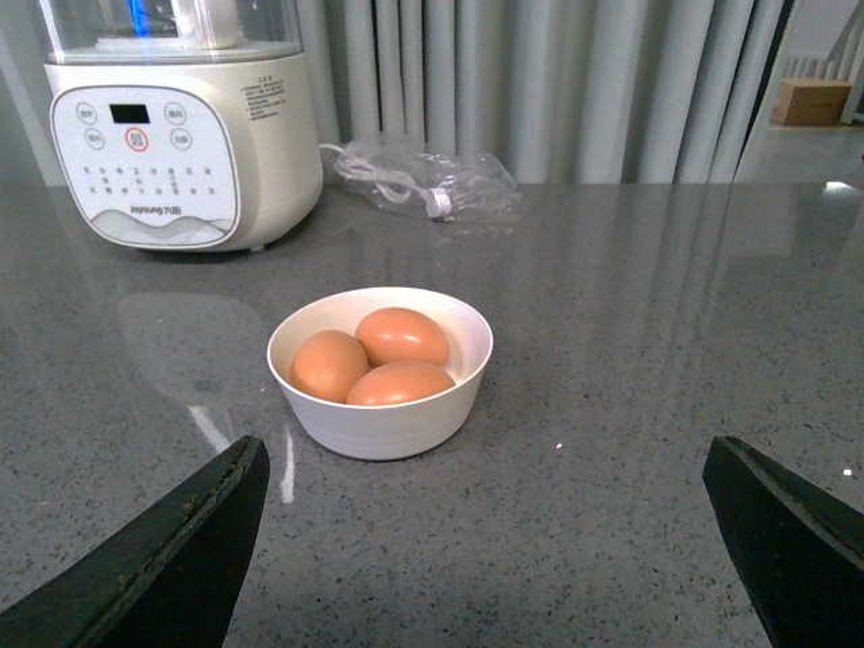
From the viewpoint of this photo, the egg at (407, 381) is 255 mm away.
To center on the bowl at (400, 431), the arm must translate left.
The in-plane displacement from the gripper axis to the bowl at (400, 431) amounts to 24 mm left and 95 mm down.
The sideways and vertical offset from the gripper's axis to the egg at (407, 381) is 21 mm left and 79 mm down.
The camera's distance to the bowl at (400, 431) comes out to 248 mm.
